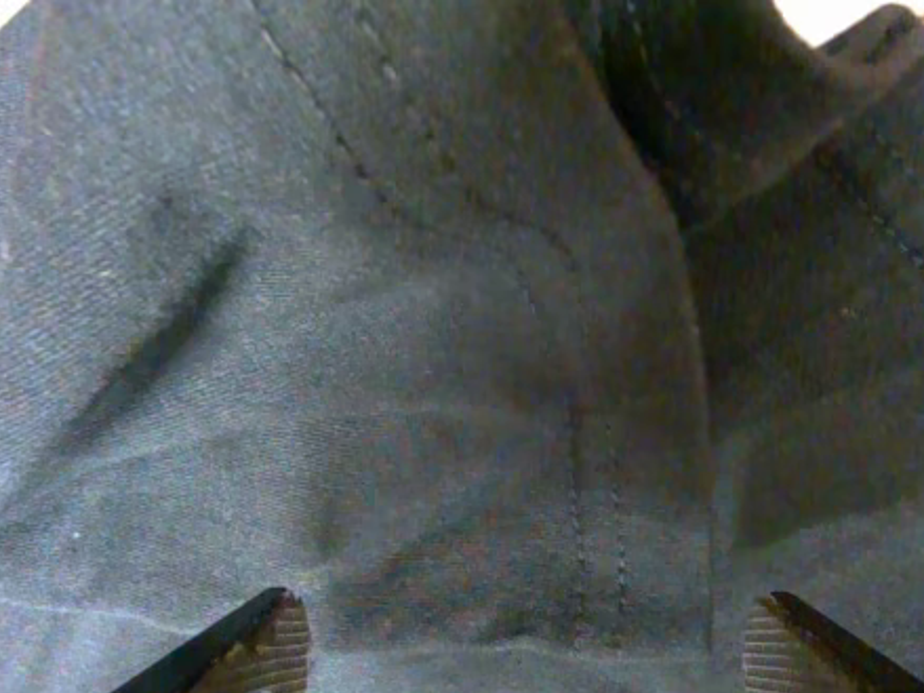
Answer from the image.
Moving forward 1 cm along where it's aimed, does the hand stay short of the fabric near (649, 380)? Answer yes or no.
yes
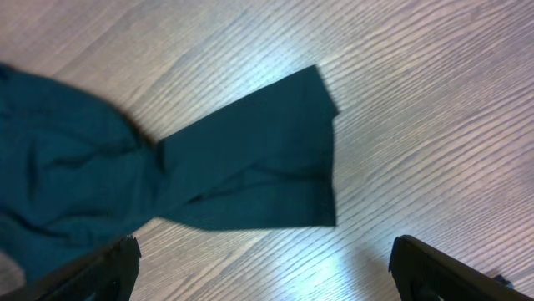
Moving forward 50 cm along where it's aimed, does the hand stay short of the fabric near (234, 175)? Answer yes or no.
no
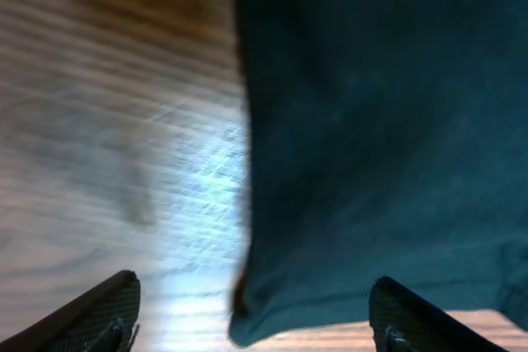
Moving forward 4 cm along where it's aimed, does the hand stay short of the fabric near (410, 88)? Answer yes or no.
no
